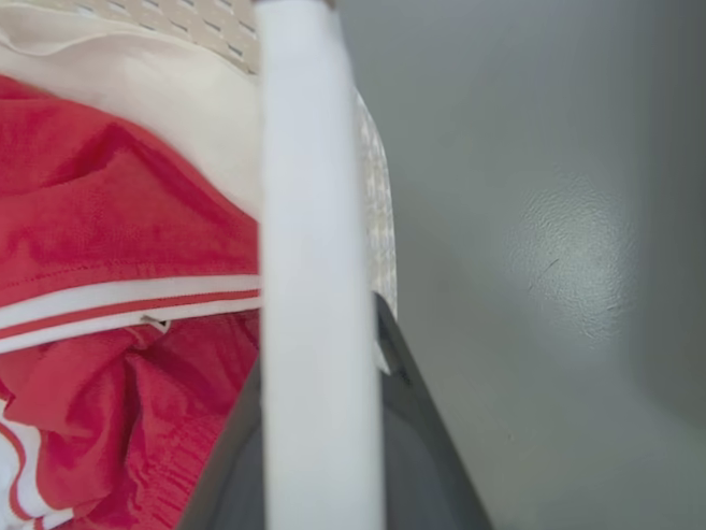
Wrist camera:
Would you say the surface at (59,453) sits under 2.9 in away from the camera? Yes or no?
No
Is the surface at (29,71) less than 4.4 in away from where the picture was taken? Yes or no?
No
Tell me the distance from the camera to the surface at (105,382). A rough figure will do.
6 in
